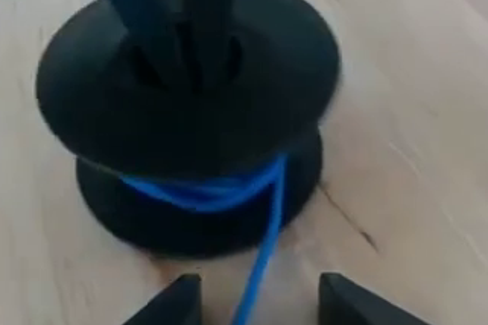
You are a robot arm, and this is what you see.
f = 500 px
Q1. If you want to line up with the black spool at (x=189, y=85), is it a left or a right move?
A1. It's left for the black spool at (x=189, y=85).

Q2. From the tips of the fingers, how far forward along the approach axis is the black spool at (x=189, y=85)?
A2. Around 0.013 meters to go.

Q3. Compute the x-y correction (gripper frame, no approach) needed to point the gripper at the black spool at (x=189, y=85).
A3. You'd move 0.017 meters left and 0.045 meters up.

